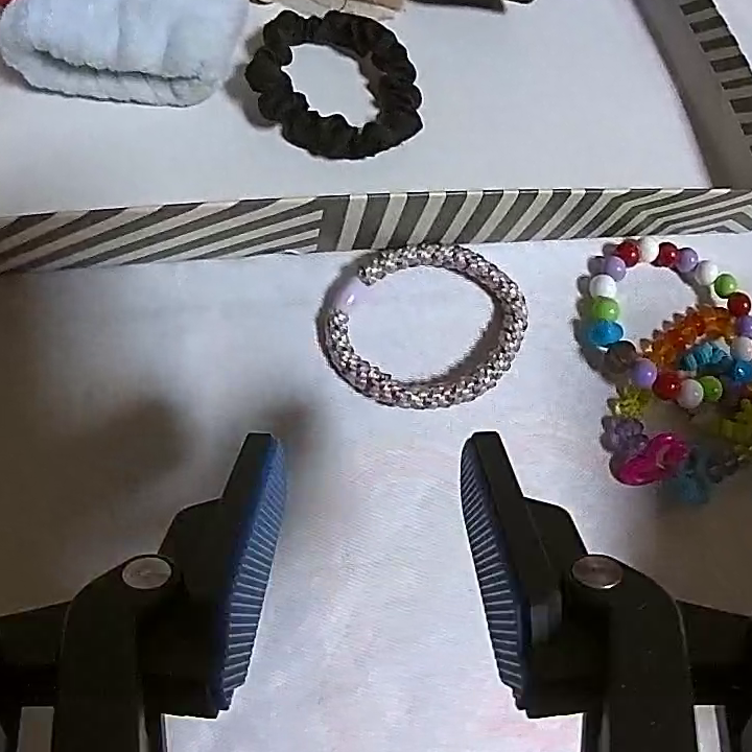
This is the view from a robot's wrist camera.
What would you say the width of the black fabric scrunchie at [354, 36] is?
6.1 cm
